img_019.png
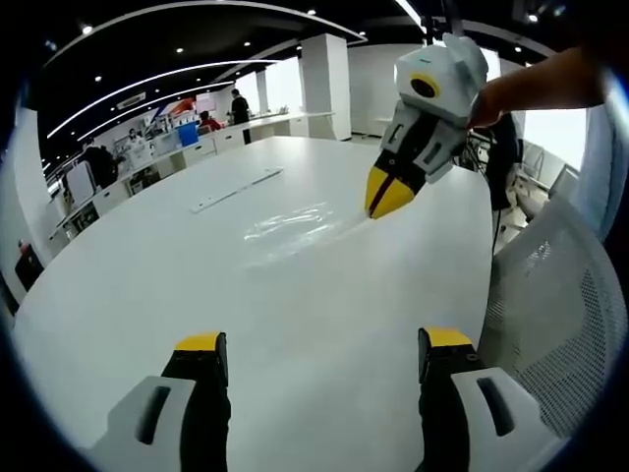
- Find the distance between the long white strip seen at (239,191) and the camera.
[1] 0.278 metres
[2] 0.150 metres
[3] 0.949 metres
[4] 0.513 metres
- 4
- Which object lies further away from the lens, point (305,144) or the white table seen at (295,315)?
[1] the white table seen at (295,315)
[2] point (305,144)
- 2
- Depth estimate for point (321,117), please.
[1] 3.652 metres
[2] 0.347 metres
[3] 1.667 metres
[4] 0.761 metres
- 1
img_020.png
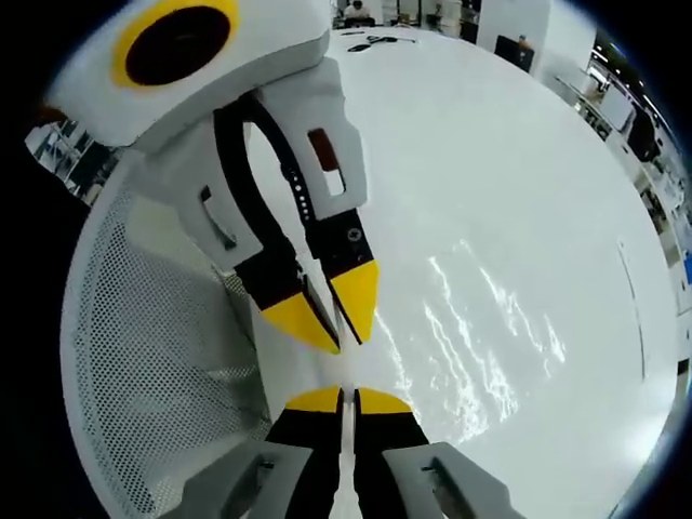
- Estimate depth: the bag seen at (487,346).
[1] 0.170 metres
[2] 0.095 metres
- 1
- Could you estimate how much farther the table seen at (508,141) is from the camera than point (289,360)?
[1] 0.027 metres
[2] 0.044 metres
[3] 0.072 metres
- 3
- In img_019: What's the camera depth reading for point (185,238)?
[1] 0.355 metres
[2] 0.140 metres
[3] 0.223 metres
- 1
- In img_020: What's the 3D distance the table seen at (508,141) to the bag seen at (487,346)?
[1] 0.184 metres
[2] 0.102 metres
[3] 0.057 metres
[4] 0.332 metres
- 4
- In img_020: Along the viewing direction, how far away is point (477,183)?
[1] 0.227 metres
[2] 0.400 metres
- 1
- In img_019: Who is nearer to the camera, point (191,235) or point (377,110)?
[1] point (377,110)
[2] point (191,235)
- 2
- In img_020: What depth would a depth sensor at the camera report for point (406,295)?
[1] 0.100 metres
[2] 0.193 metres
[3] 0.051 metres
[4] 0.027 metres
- 2
